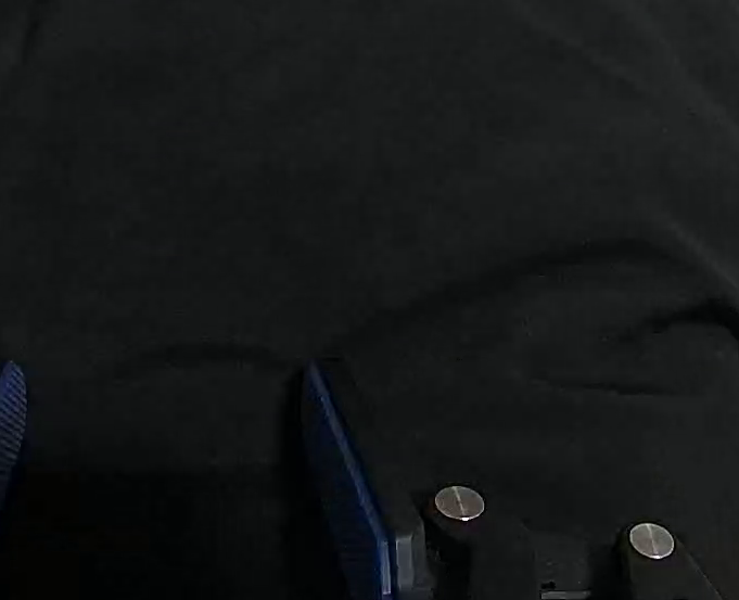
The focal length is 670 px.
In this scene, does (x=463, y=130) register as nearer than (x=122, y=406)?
No

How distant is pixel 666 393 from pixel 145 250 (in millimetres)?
130

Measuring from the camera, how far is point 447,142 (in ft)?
0.505

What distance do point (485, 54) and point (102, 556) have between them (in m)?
0.146

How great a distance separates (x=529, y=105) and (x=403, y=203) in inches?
1.90

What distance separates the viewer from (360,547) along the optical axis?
0.282 feet

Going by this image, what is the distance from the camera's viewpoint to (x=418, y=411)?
0.438ft

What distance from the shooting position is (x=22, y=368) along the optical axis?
110 millimetres

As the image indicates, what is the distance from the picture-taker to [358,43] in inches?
6.10

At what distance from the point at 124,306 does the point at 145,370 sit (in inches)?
0.52

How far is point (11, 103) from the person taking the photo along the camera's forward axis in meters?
0.124

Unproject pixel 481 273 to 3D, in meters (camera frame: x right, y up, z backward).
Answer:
(0.025, 0.005, -0.148)

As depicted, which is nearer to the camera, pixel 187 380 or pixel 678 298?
pixel 187 380

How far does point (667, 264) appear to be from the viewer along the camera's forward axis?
0.166 m

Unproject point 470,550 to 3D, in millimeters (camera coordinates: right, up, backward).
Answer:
(14, -31, -79)

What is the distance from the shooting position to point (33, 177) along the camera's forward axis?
121mm
